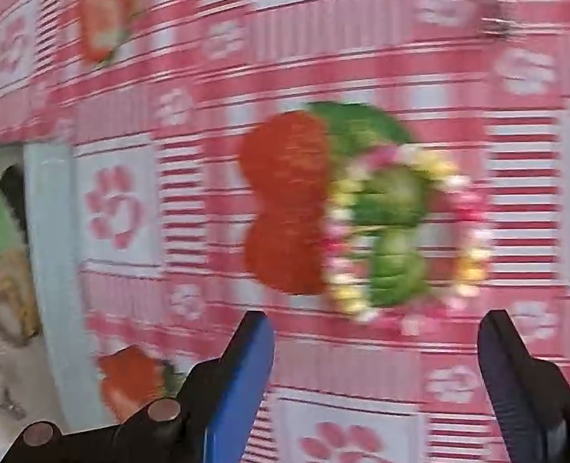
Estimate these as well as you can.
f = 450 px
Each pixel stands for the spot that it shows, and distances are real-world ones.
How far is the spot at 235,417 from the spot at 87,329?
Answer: About 21.3 cm apart.
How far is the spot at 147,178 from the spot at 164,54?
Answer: About 6.3 cm apart.
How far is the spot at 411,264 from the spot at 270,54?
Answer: About 10.5 cm apart.
